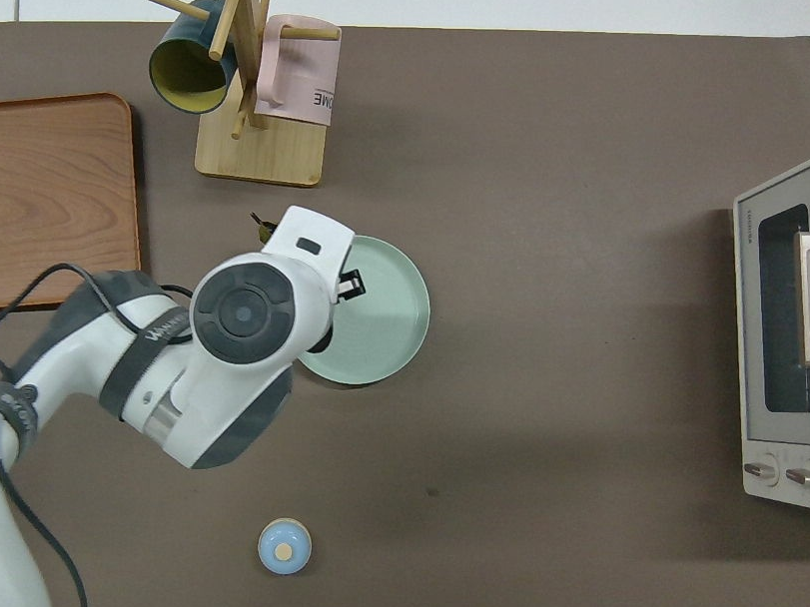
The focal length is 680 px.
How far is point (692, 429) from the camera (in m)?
0.847
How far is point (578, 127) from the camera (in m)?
0.881
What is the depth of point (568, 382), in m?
0.849
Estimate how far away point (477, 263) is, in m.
0.862
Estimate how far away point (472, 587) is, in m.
0.825
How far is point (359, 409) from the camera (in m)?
0.845
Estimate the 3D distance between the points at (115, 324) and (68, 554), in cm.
47.7
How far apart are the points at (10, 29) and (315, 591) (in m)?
0.809
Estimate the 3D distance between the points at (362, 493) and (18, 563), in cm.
50.7
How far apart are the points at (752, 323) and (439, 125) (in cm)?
44.6
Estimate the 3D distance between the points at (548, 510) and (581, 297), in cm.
26.8
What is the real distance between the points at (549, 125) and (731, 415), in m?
0.426
